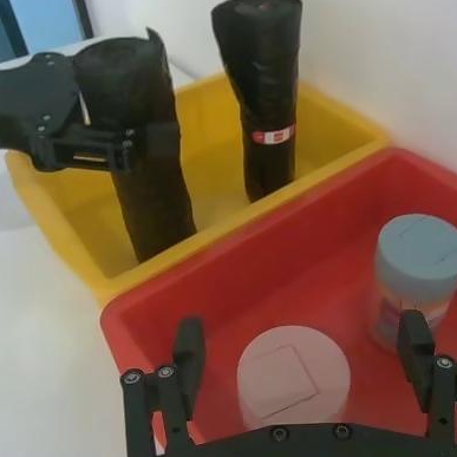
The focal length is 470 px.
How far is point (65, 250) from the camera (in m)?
0.27
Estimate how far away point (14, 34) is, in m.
1.74
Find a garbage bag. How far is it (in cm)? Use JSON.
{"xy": [144, 165], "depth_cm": 27.0}
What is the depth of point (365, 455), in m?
0.10
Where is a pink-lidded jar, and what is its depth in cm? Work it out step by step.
Location: (294, 384)
Edge pixels: (236, 380), (349, 369)
Span in the image = sqrt((349 - 236)^2 + (380 - 369)^2) = 114 px
True span: about 4.8 cm
Distance = focal length * true span / span in the image = 470 * 4.8 / 114 = 19.8 cm
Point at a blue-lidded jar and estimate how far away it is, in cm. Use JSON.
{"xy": [419, 266], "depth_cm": 24.0}
